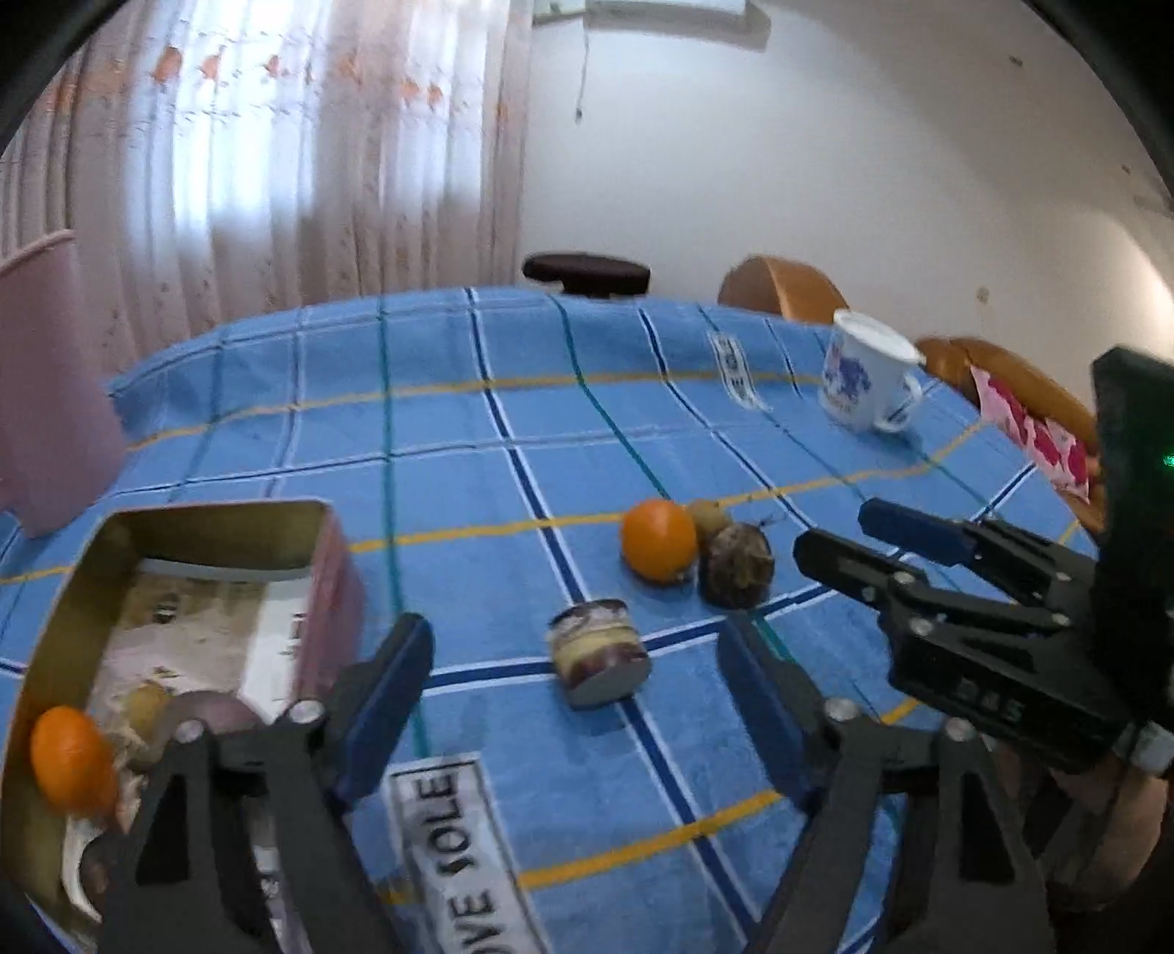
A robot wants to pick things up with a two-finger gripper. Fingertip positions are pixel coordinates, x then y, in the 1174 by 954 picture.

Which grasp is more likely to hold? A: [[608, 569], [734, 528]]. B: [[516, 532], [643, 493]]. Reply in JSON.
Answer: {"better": "A", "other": "misses"}

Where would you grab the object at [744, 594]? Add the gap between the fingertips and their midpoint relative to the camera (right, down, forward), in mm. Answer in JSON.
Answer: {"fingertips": [[610, 524], [777, 575]], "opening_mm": 90, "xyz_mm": [60, 24, 216]}

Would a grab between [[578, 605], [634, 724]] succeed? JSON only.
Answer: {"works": true}

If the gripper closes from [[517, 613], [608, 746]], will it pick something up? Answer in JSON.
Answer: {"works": true}

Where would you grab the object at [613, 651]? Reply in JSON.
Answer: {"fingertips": [[523, 680], [656, 647]]}

